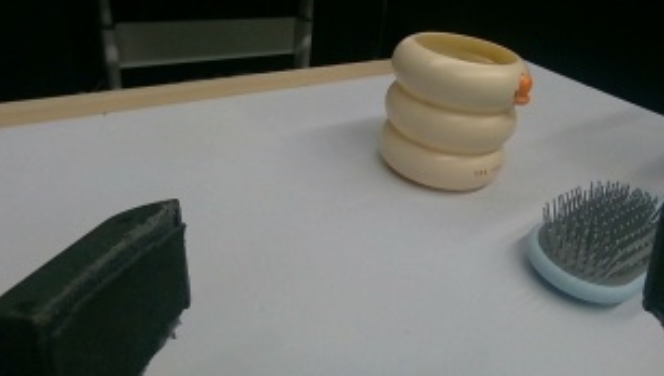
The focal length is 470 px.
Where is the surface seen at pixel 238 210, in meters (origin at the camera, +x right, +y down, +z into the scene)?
(-0.059, 0.014, 0.309)

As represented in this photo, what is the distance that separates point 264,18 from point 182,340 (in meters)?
1.828

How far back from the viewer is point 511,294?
26.7 centimetres

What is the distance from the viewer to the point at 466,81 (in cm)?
30.4

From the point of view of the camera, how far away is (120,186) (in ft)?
1.037

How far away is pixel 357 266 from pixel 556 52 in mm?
1123

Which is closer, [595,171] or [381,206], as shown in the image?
[381,206]

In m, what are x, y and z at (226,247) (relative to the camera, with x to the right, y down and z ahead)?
(-0.060, 0.034, 0.277)

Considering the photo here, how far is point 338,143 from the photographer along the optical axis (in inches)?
15.89

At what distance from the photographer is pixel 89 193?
30.6 cm

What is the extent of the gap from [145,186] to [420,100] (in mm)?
194

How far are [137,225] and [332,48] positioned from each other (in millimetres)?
2419

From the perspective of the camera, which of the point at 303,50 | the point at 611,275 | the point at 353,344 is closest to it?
the point at 353,344

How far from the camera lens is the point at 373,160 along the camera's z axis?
0.386m

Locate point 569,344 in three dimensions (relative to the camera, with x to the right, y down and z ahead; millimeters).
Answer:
(127, 84, 240)

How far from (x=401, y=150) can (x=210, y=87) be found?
0.266 m

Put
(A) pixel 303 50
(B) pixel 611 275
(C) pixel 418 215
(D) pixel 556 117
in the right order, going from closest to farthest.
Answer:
(B) pixel 611 275 < (C) pixel 418 215 < (D) pixel 556 117 < (A) pixel 303 50

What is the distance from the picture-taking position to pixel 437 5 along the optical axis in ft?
5.196

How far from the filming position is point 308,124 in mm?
429

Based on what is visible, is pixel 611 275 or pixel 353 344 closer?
pixel 353 344

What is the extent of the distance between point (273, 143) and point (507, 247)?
0.655 ft

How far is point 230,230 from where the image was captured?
29.1cm

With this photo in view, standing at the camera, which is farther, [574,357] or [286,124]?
[286,124]
